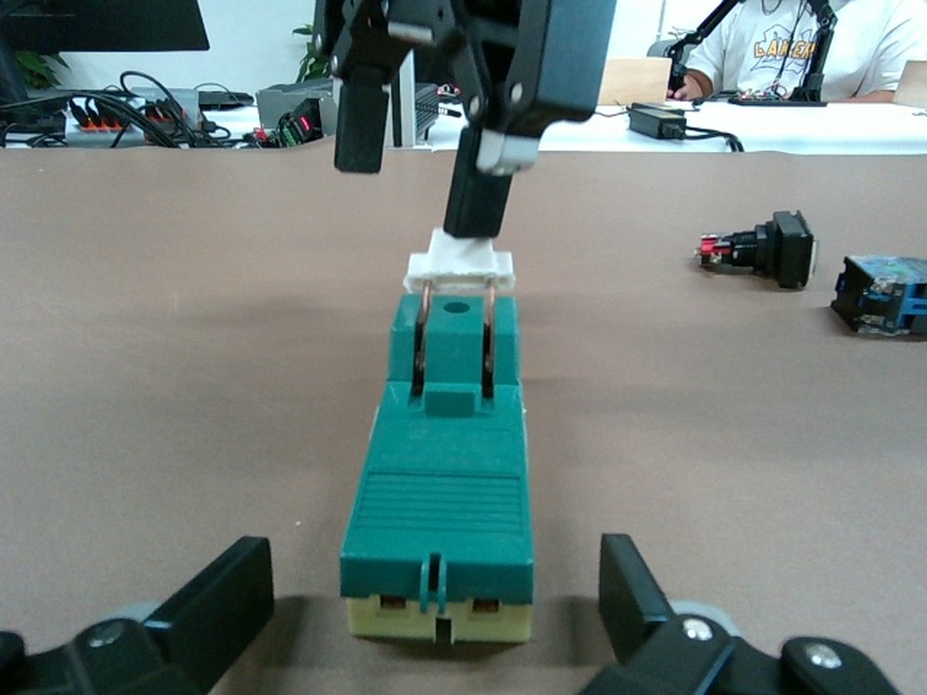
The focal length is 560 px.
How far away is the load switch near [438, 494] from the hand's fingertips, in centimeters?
4.1

